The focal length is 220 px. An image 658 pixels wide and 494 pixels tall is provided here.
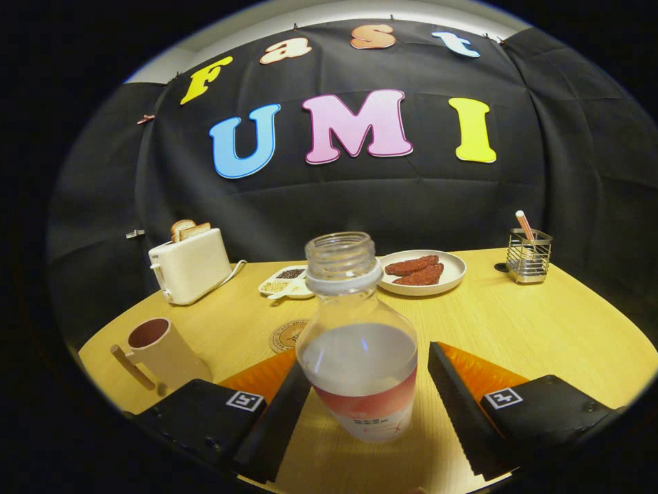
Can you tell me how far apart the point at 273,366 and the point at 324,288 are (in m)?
0.07

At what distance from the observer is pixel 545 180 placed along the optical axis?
1.609 feet

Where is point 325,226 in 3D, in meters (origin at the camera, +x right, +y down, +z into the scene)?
(-0.013, -0.073, 0.709)

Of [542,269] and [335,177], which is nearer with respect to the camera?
[542,269]

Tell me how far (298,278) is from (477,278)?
0.37 metres

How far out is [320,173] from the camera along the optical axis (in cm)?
67.0

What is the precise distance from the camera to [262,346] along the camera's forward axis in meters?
0.27

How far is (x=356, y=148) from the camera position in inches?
24.62

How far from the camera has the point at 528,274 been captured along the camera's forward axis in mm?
276

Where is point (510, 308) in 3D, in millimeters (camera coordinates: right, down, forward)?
(256, 102, 234)

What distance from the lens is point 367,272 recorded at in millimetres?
89

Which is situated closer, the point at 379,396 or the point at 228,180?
the point at 379,396

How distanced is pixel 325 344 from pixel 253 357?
0.21 m

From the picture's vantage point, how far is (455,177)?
58.1 cm

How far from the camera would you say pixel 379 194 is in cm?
64.7

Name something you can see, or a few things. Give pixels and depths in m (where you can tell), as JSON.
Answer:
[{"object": "round coaster", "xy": [286, 335], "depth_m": 0.285}, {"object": "cream toaster", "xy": [192, 269], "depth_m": 0.470}, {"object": "tan cup", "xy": [160, 351]}, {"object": "small divided dish", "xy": [287, 280], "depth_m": 0.491}, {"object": "wire holder", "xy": [529, 257]}, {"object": "clear plastic bottle", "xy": [357, 343]}]

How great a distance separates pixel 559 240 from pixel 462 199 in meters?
0.44

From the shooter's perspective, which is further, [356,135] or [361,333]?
[356,135]
